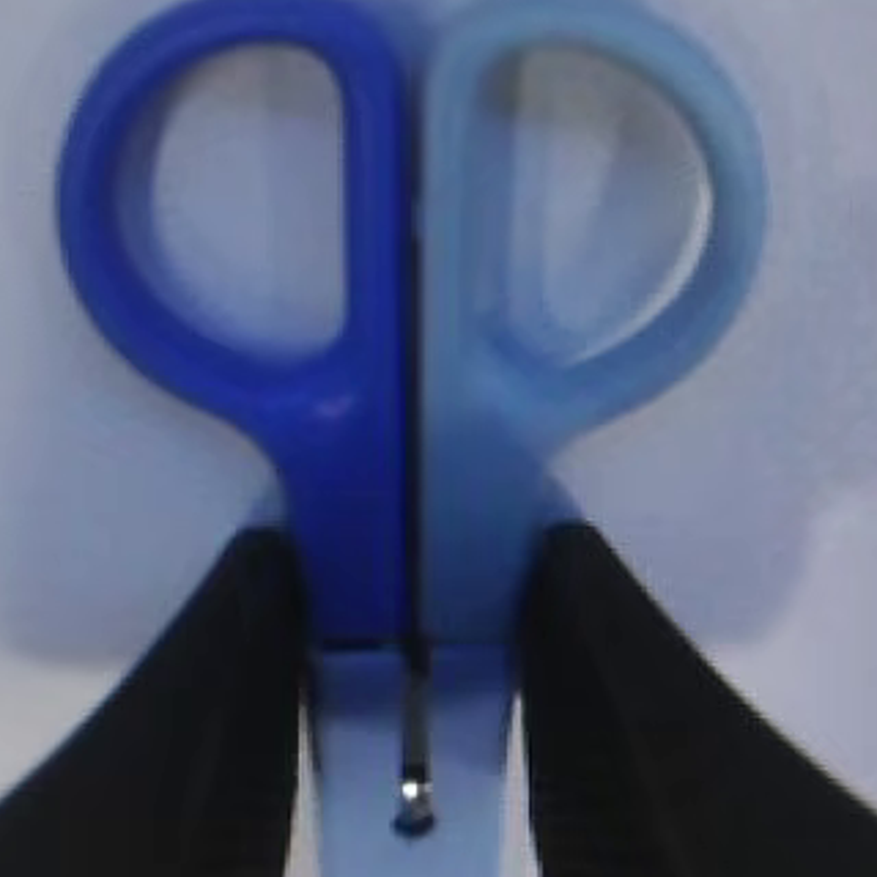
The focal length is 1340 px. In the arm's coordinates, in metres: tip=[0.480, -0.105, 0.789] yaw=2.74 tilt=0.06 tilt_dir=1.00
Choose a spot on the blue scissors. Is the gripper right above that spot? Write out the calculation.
Blue scissors: pixel (406, 324)
Going straight down, the gripper lands at: (403, 567)
Offset right in the picture ≈ 0.000 m
Offset up in the picture ≈ 0.028 m
Picture right, in the arm's axes = (cos(yaw), sin(yaw)) = (cos(2.74), sin(2.74)) = (-0.920, 0.391)
Picture up, in the arm's axes = (-sin(yaw), cos(yaw)) = (-0.391, -0.920)
Move = offset right × picture right + offset up × picture up = 0.000 × (-0.920, 0.391) + 0.028 × (-0.391, -0.920) = (-0.011, -0.026) m
New position = tip + move = (0.480, -0.105) + (-0.011, -0.026) = (0.469, -0.131) m
Length of the move = √((-0.011)² + (-0.026)²) = 0.028 m
Lined up (within 0.02 m)? 0.028 ≥ 0.02, so no
